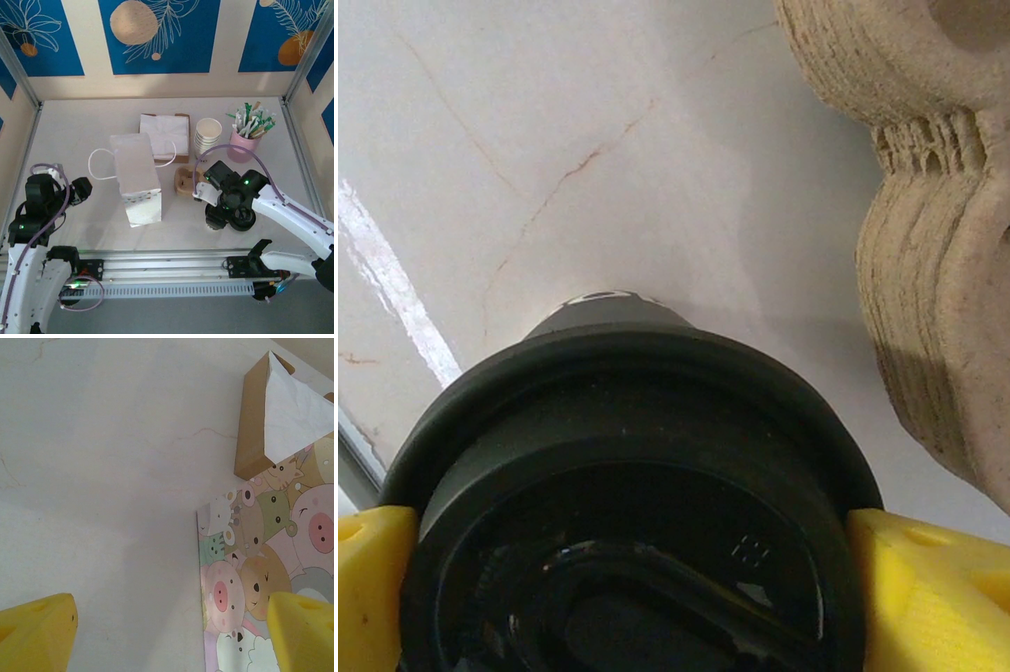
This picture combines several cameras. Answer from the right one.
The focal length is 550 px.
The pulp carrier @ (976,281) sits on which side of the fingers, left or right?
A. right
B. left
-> A. right
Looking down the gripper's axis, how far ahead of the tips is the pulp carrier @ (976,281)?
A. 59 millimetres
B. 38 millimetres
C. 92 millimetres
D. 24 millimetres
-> B. 38 millimetres
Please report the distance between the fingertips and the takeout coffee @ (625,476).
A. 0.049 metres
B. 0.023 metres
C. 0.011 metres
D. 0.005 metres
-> B. 0.023 metres
